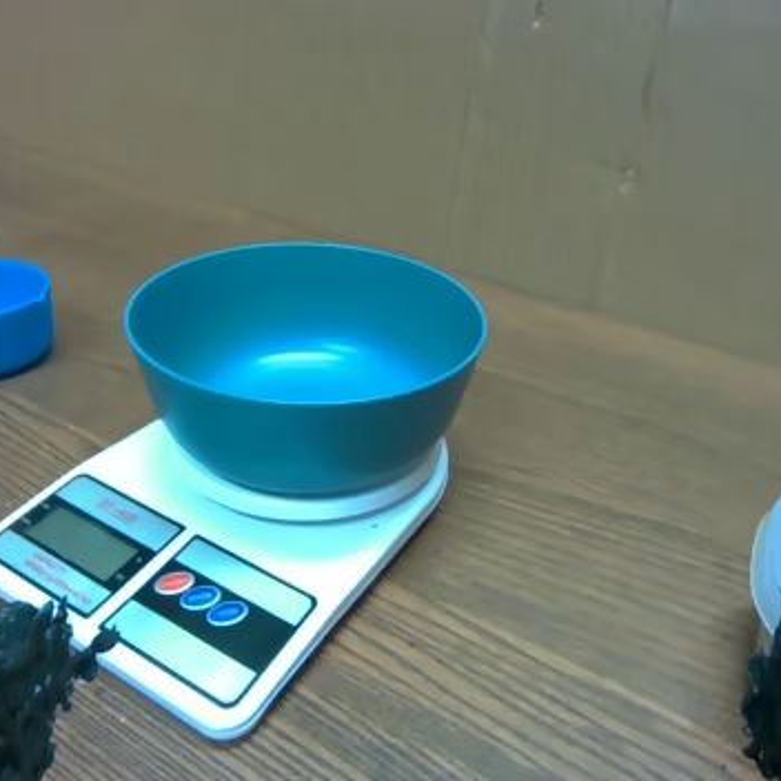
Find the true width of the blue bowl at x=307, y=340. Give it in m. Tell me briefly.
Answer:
0.134 metres
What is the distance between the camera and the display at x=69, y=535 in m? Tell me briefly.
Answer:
Estimated at 0.315 metres.
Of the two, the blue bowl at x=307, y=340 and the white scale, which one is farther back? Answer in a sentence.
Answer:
The blue bowl is deeper.
